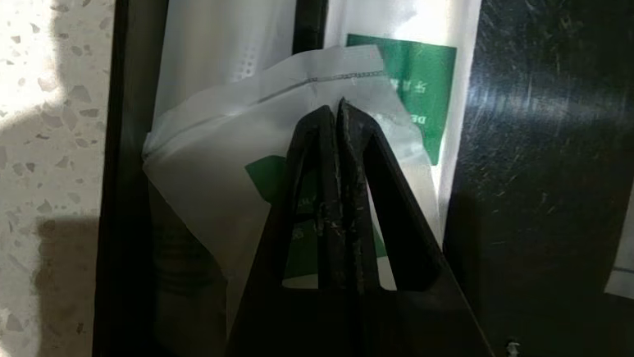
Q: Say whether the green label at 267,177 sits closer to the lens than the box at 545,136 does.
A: Yes
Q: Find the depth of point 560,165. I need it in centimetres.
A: About 14 centimetres
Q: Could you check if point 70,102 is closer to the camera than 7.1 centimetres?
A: No
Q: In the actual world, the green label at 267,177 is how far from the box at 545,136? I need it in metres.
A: About 0.08 metres
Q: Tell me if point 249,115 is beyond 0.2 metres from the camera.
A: No
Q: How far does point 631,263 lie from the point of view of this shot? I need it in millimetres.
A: About 148 millimetres
